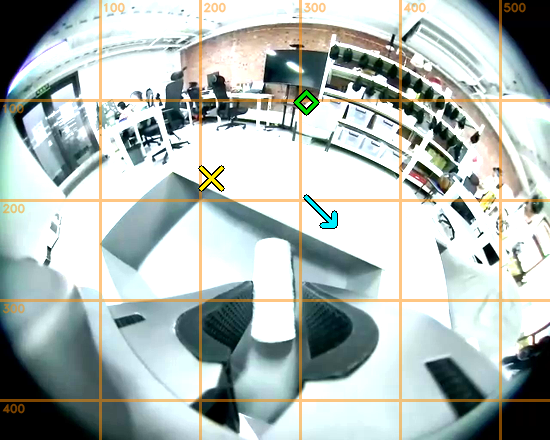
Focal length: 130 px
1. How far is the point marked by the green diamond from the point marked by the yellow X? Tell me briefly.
The distance is about 325.3 cm.
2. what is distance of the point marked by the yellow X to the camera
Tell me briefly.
Roughly 11.3 cm from the viewpoint.
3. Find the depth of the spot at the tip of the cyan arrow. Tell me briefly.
About 9.5 cm from the camera.
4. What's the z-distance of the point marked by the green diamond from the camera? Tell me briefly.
216.3 cm.
